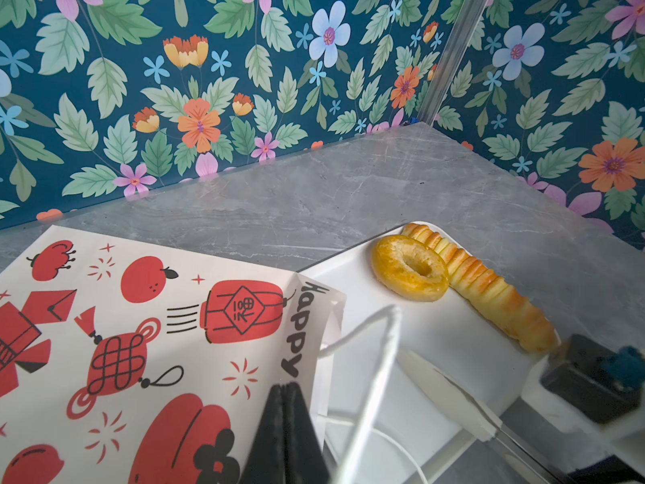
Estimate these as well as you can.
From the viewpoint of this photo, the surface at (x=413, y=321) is 34 centimetres away.
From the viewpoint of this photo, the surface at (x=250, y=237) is 39 centimetres away.
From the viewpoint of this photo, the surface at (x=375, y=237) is 43 centimetres away.
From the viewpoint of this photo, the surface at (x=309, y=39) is 46 centimetres away.
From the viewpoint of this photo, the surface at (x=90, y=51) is 30 centimetres away.
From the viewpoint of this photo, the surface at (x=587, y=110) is 56 centimetres away.
